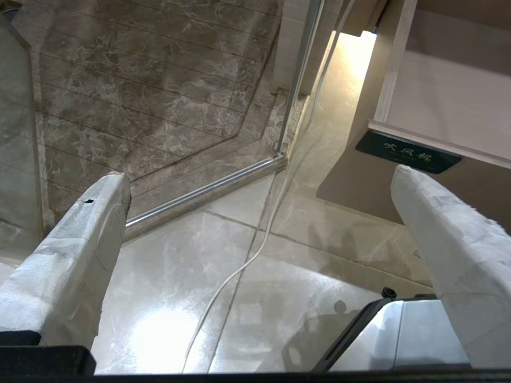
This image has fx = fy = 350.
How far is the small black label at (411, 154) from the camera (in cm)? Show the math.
True size ≈ 9.2 cm
Endpoints: (360, 139), (451, 166)
Size in pixels = √((451 - 360)² + (166 - 139)²) = 95 px
Depth = focal length × true size / size in pixels = 350 × 9.2 / 95 = 33.9 cm
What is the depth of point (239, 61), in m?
0.83
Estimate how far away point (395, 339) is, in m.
0.47
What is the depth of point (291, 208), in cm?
72.9
